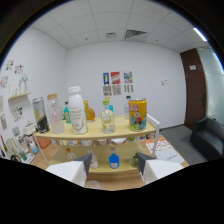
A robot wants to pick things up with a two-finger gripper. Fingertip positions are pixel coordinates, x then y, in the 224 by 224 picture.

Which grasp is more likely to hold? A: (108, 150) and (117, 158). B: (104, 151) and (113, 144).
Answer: A

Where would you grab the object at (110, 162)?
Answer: [[107, 157], [118, 150]]

